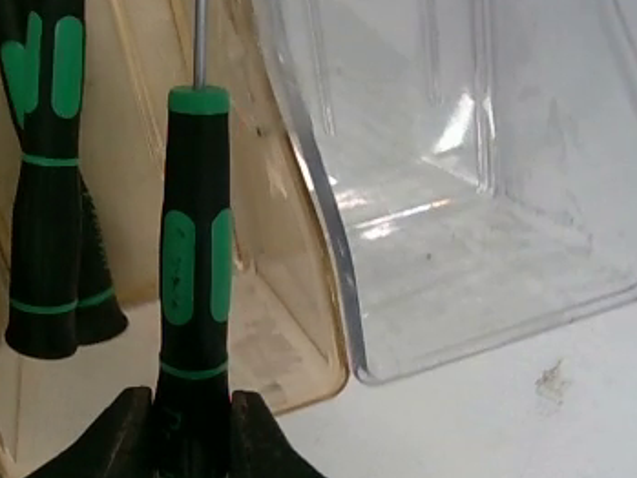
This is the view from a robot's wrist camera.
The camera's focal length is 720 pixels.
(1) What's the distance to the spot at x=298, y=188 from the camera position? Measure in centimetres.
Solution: Close to 15.0 centimetres.
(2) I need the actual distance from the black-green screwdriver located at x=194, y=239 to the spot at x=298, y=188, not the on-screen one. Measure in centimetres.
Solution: Just about 3.5 centimetres.
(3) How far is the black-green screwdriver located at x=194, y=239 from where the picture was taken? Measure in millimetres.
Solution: The depth is 120 millimetres.
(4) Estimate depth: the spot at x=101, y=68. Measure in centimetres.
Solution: Looks like 17.8 centimetres.
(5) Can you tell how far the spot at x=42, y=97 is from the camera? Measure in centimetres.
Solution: Depth: 15.1 centimetres.
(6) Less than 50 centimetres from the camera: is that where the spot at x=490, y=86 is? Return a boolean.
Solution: true
